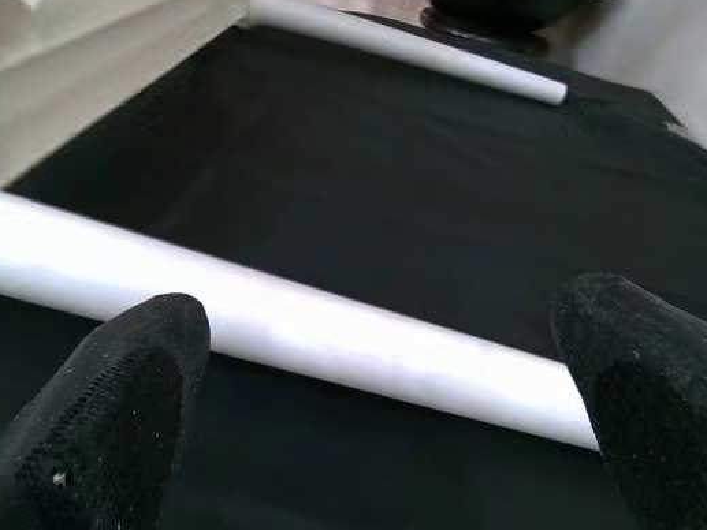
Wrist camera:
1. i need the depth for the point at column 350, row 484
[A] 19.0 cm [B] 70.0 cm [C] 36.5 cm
[A] 19.0 cm
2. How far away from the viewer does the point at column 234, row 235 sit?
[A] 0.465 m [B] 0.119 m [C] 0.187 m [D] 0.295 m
[D] 0.295 m
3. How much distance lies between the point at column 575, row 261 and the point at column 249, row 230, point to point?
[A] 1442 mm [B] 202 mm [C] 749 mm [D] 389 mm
[B] 202 mm
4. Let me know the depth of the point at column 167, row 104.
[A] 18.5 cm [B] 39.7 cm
[B] 39.7 cm
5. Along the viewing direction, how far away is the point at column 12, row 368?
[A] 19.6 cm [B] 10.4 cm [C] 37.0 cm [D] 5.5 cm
[A] 19.6 cm
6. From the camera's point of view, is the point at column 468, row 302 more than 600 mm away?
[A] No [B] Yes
[A] No
